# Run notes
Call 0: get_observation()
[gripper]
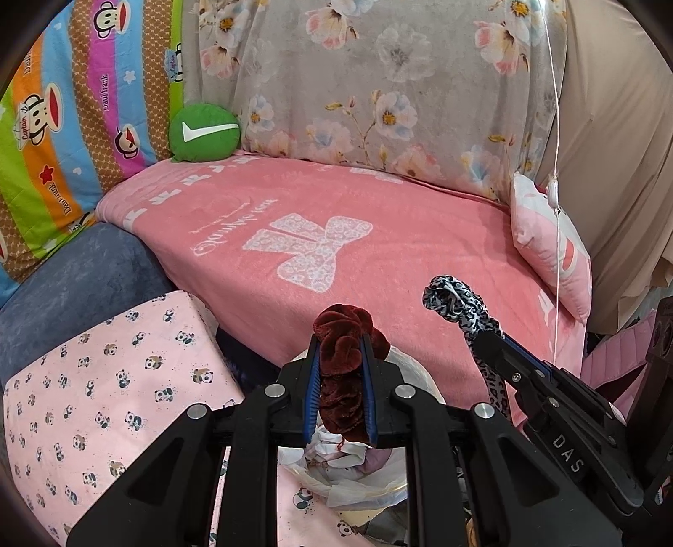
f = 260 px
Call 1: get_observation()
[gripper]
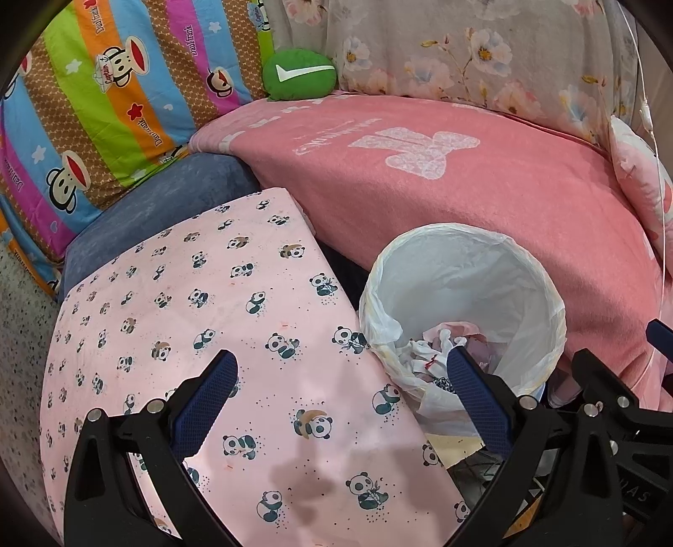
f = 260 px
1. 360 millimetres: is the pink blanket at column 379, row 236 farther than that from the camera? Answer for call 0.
Yes.
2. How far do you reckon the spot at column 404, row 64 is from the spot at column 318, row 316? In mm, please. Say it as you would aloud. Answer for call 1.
Nine hundred ninety-seven millimetres.
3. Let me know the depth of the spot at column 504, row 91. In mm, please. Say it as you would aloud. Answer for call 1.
Five hundred seventy millimetres.
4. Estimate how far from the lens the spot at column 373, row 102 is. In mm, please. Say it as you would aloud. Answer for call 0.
Seven hundred twenty-three millimetres.
